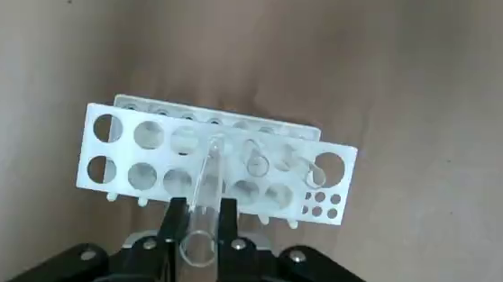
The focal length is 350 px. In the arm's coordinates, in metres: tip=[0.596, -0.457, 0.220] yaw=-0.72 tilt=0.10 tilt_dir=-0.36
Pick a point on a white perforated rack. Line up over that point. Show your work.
White perforated rack: at (154, 152)
Where the gripper would land: (204, 217)
Offset right in the image ≈ -0.037 m
Offset up in the image ≈ 0.002 m
Image right, in the arm's axes = (cos(yaw), sin(yaw)) = (cos(-0.72), sin(-0.72)) = (0.752, -0.659)
Image up, in the arm's axes = (-sin(yaw), cos(yaw)) = (0.659, 0.752)
Move = offset right * image right + offset up * image up = -0.037 * (0.752, -0.659) + 0.002 * (0.659, 0.752) = (-0.027, 0.026) m
Target = tip + move = (0.596, -0.457) + (-0.027, 0.026) = (0.569, -0.431) m
Distance to move = sqrt((-0.027)^2 + 0.026^2) = 0.037 m
Lined up to begin with (within 0.02 m)? 0.037 >= 0.02, so no
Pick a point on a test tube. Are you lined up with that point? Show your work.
Test tube: at (198, 242)
Where the gripper would land: (204, 217)
Offset right in the image ≈ -0.003 m
Offset up in the image ≈ 0.002 m
Image right, in the arm's axes = (cos(yaw), sin(yaw)) = (cos(-0.72), sin(-0.72)) = (0.752, -0.659)
Image up, in the arm's axes = (-sin(yaw), cos(yaw)) = (0.659, 0.752)
Move = offset right * image right + offset up * image up = -0.003 * (0.752, -0.659) + 0.002 * (0.659, 0.752) = (-0.001, 0.003) m
Target = tip + move = (0.596, -0.457) + (-0.001, 0.003) = (0.595, -0.454) m
Distance to move = sqrt((-0.001)^2 + 0.003^2) = 0.003 m
Lined up (within 0.02 m)? 0.003 < 0.02, so yes
